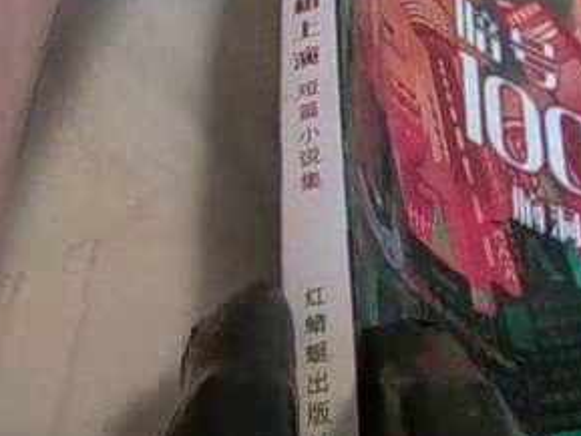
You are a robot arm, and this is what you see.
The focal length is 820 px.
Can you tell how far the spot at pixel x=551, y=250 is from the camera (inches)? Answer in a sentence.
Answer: The estimated depth of the spot at pixel x=551, y=250 from the camera is 6.6 inches.
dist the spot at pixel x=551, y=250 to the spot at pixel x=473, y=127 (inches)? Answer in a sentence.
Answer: distance from the spot at pixel x=551, y=250 to the spot at pixel x=473, y=127 is roughly 1.2 inches
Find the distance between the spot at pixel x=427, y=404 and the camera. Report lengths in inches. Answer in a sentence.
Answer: From the viewpoint of this photo, the spot at pixel x=427, y=404 is 2.9 inches away.
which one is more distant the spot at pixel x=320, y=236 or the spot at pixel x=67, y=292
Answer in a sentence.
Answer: Comparing how far the spot at pixel x=320, y=236 and the spot at pixel x=67, y=292 are from the camera, the farther is the spot at pixel x=67, y=292.
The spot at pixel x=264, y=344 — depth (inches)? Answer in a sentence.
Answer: In this image, the depth of the spot at pixel x=264, y=344 is roughly 3.3 inches.
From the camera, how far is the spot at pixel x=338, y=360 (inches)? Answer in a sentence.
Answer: Measured from the camera, the spot at pixel x=338, y=360 is 3.3 inches away.
